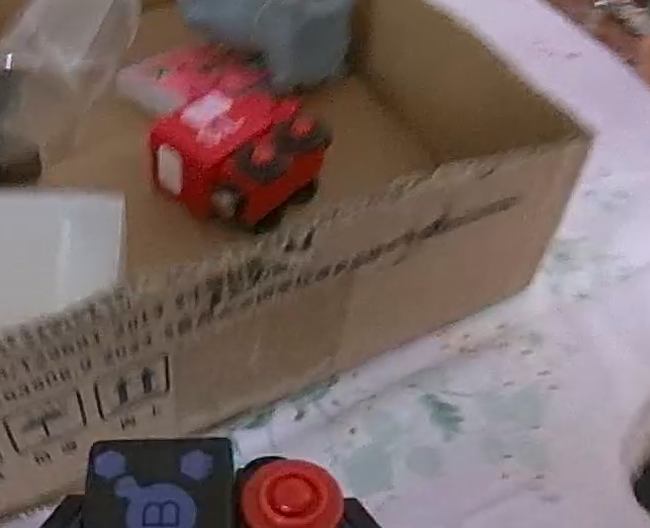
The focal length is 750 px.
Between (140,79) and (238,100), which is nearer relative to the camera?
(238,100)

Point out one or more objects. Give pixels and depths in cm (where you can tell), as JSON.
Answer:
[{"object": "grey toy", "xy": [274, 15], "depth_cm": 28.8}, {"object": "red toy car", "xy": [239, 157], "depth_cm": 25.0}, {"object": "cardboard box", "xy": [201, 354], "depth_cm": 18.9}, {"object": "clear jar", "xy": [60, 46]}]

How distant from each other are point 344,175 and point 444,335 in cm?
7.4

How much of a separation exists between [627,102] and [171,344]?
32.9 cm

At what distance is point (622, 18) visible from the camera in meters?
0.487

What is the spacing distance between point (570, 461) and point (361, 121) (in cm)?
16.2

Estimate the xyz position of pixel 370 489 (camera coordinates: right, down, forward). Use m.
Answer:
(0.015, 0.068, 0.222)

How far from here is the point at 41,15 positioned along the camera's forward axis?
10.70 inches

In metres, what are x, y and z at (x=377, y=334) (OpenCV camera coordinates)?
(0.017, 0.022, 0.237)

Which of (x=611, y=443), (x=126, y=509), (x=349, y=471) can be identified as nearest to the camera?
(x=126, y=509)

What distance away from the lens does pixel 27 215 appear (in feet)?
0.668

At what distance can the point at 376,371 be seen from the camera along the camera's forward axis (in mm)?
252

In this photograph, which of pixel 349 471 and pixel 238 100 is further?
pixel 238 100

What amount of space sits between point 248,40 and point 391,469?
0.597 ft

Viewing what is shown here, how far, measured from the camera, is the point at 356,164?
29.9 centimetres

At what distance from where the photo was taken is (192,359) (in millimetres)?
189

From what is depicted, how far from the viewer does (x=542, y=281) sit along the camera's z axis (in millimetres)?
292

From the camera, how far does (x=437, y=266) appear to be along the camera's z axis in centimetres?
22.7
